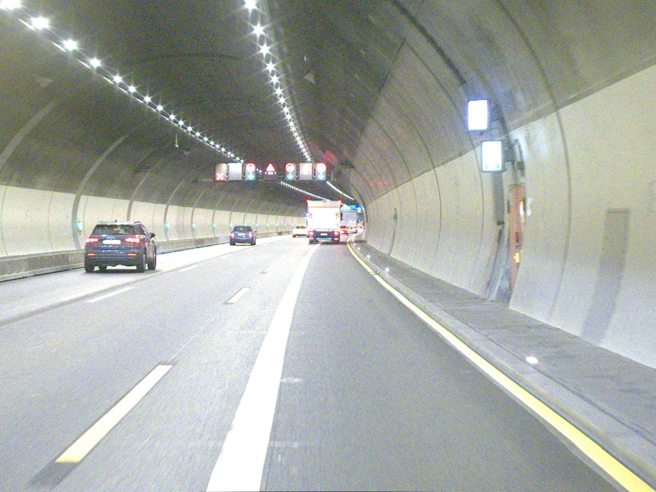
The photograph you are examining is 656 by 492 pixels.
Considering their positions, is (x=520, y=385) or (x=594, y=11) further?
(x=594, y=11)

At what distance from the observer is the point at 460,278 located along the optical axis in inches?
1355

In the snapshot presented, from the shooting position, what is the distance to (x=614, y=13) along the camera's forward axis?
15084 mm

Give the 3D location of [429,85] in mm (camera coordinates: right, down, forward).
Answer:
(2378, -3712, 32814)

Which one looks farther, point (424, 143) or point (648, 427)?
point (424, 143)

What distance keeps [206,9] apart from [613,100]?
28871 millimetres

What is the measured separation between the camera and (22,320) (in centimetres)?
1942

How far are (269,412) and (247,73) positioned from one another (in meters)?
51.9

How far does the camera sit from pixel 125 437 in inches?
376

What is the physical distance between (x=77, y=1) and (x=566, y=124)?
78.8 ft

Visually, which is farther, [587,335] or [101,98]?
[101,98]

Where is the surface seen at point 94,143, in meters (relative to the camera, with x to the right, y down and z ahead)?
(-11.32, -4.96, 68.08)

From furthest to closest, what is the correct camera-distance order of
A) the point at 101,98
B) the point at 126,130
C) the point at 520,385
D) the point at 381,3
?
1. the point at 126,130
2. the point at 101,98
3. the point at 381,3
4. the point at 520,385

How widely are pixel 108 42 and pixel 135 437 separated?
4056cm

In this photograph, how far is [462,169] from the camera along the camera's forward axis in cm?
3535

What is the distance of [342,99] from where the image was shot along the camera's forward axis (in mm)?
57076

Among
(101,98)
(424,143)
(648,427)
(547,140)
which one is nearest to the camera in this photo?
(648,427)

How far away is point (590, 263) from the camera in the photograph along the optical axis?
1860cm

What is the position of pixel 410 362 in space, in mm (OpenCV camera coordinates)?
(929, 1308, 15873)

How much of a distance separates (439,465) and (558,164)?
42.2 ft

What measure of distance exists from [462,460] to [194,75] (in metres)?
55.1

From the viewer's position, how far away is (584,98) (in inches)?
717

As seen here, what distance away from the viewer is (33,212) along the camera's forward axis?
62524 mm
